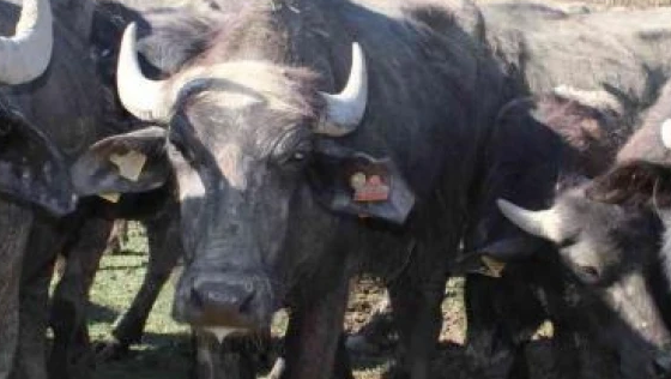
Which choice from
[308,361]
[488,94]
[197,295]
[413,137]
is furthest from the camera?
[488,94]

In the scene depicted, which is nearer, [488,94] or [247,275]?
[247,275]

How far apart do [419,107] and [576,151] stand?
895 millimetres

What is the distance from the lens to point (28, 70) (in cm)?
488

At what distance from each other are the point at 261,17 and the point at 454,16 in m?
2.71

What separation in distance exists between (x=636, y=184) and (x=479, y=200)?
137 cm

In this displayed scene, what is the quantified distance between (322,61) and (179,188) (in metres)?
1.10

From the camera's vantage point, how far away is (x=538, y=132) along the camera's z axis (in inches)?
263

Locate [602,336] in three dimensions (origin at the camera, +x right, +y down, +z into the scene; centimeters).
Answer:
(123, 68, 571)

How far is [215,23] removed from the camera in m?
6.23

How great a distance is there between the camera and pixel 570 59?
9.24 metres

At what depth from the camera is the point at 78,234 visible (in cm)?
694

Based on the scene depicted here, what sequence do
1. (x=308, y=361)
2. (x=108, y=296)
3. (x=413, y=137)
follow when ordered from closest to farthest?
(x=308, y=361), (x=413, y=137), (x=108, y=296)

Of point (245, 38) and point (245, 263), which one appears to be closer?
point (245, 263)

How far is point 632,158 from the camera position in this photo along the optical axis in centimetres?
579

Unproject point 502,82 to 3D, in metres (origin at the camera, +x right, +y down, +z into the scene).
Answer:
(1.10, -0.71, 8.21)

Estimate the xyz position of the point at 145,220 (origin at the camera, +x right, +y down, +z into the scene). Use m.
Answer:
(-0.97, 0.16, 6.31)

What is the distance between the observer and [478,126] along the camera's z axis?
300 inches

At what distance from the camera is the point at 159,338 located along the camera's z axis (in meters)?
9.01

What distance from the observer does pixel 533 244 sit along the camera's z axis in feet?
19.3

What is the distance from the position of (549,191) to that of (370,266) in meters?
0.98

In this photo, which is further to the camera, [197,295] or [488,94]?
[488,94]

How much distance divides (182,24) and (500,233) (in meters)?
1.97
